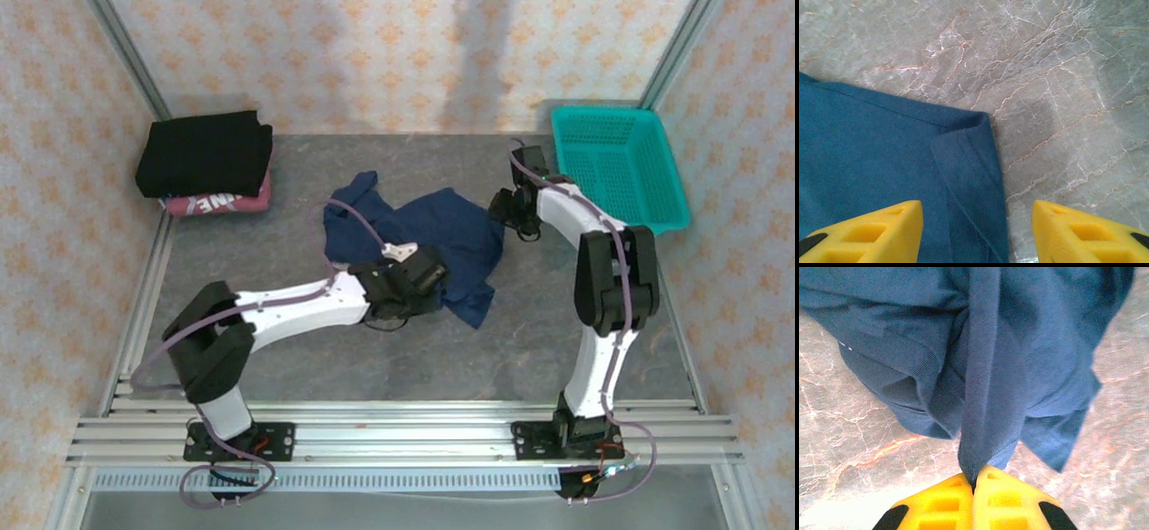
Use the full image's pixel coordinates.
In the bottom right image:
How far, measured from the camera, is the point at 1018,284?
13.5 centimetres

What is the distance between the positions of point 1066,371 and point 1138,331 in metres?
0.16

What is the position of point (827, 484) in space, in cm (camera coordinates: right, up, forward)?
(-9.9, -5.8, 14.6)

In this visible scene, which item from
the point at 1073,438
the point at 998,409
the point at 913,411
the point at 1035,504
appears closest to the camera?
the point at 1035,504

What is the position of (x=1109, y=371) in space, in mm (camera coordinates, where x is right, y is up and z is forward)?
(150, 30, 231)

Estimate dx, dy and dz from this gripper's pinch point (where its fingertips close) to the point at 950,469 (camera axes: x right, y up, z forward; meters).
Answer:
(-0.018, -0.023, 0.081)

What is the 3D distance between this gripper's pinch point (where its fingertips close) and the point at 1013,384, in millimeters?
63

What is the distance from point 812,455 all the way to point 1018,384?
0.476ft

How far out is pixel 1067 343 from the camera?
0.495 feet

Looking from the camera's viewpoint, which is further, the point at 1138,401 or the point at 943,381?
the point at 1138,401

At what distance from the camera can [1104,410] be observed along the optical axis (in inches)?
9.00

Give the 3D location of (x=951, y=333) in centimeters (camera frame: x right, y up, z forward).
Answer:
(-1.3, 4.4, 14.4)

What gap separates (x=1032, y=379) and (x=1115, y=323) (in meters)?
0.16

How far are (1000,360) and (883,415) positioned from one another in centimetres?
9.3

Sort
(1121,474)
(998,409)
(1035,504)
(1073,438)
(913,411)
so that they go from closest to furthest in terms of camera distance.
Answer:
(1035,504) < (998,409) < (913,411) < (1073,438) < (1121,474)

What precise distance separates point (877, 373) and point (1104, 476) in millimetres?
246

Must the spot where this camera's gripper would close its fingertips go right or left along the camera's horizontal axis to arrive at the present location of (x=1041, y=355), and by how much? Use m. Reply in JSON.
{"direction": "right", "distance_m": 0.046}

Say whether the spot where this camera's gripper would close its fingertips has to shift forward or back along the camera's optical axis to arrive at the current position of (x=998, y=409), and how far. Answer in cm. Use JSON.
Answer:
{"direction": "forward", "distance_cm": 3.0}

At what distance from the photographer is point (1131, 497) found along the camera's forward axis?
24.4 centimetres

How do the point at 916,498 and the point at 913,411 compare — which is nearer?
the point at 916,498

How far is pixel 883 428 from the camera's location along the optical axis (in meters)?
0.16

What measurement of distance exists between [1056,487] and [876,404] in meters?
0.18

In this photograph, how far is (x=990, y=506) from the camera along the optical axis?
0.216 feet

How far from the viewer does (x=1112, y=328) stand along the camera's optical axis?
9.09 inches

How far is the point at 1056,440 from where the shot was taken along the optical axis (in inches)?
7.67

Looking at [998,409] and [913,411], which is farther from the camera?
[913,411]

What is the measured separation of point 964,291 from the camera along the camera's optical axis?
0.449 ft
